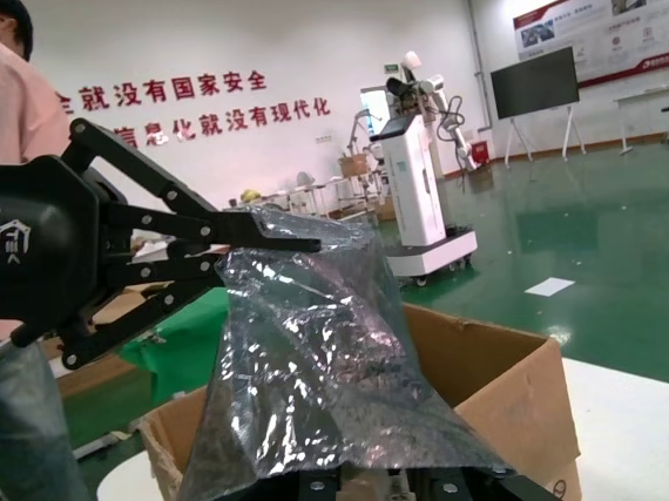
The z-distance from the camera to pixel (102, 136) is 8.1 in.
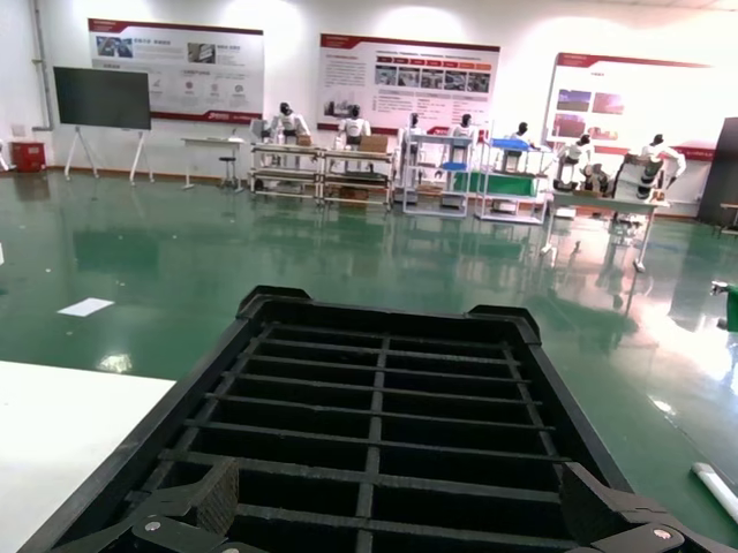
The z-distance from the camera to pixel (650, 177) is 159.4 in.
